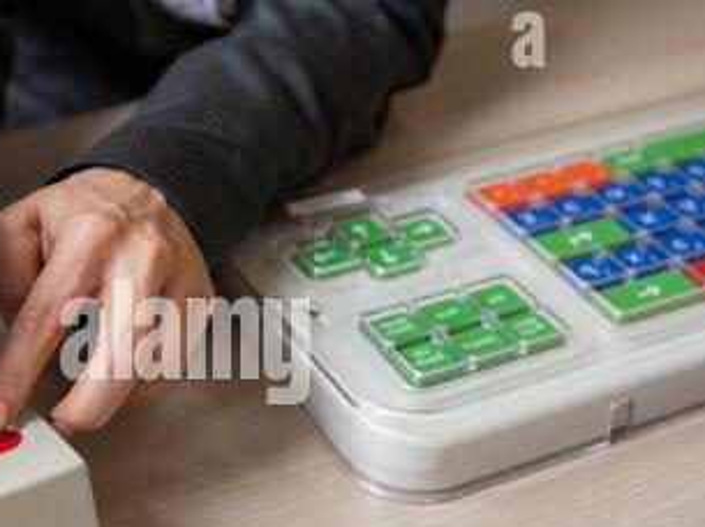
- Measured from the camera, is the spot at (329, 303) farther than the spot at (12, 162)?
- No.
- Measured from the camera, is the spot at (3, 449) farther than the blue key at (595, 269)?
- No.
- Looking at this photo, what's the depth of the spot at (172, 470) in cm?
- Approximately 73.9 centimetres.
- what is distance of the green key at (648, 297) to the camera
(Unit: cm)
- Approximately 77.0 centimetres.
